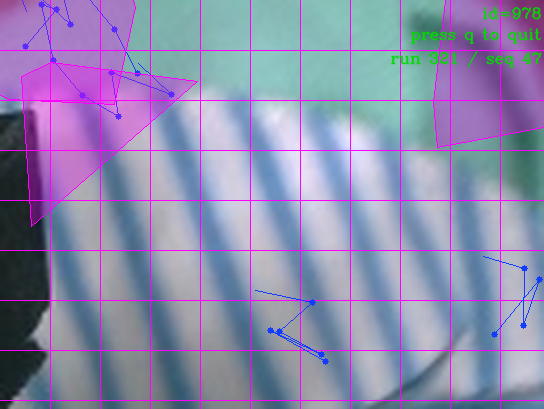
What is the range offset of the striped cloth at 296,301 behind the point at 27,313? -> The striped cloth at 296,301 is more remote from the camera than the point at 27,313 by 3.7 in.
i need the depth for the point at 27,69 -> The point at 27,69 sits 8.3 in from the camera.
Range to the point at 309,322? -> The camera is separated from the point at 309,322 by 7.4 in.
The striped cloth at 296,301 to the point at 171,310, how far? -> The 3D distance between the striped cloth at 296,301 and the point at 171,310 comes to 1.0 in.
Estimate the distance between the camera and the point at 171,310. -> The estimated depth of the point at 171,310 from the camera is 7.4 in.
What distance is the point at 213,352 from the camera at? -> The depth of the point at 213,352 is 7.3 in.
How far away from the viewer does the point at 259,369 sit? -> Seen from the camera, the point at 259,369 lies at a depth of 7.3 in.
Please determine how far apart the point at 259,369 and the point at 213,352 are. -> Measured point to point, the point at 259,369 and the point at 213,352 are 0.4 in apart.
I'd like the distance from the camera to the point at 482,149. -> The camera's distance to the point at 482,149 comes out to 8.3 in.
